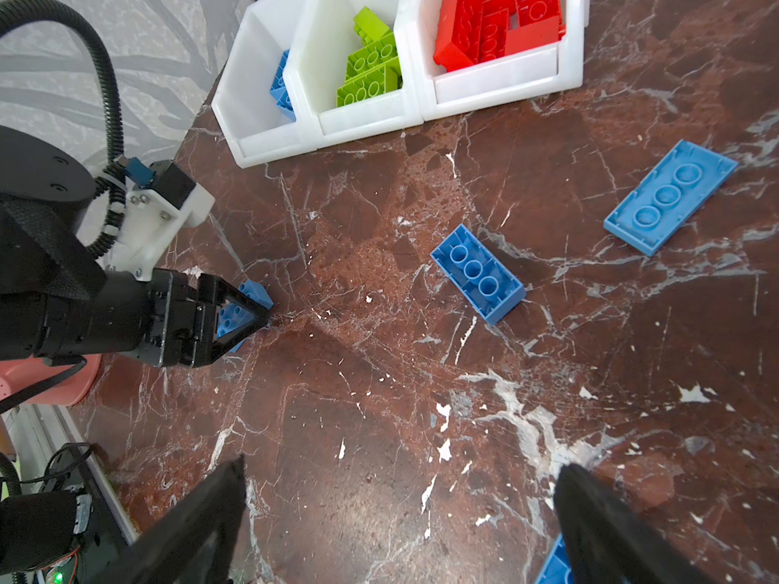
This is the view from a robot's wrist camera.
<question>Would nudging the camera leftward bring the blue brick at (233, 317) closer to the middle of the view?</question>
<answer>yes</answer>
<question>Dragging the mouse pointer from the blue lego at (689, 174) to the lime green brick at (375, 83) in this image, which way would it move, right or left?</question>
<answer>left</answer>
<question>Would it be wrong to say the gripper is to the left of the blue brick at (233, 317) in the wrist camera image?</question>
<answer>yes</answer>
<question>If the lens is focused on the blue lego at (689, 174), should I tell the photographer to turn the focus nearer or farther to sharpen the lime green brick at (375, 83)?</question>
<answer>farther</answer>
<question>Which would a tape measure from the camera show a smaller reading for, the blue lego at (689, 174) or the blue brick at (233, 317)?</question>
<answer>the blue lego</answer>
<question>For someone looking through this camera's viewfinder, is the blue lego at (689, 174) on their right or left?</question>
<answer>right</answer>
